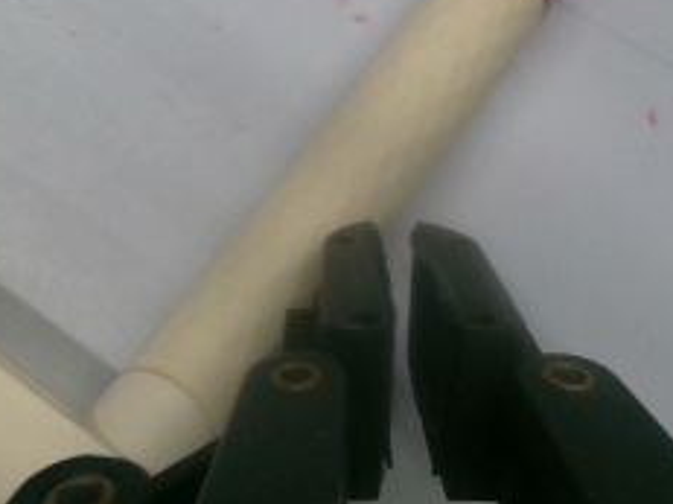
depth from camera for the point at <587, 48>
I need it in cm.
Close to 15.2 centimetres.
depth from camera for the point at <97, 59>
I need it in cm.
Close to 13.0 centimetres.
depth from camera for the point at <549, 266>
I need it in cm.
Close to 13.1 centimetres.
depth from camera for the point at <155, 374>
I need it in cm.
Close to 8.8 centimetres.
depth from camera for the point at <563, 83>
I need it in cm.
Close to 14.7 centimetres.
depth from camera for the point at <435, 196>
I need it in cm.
Close to 13.2 centimetres.
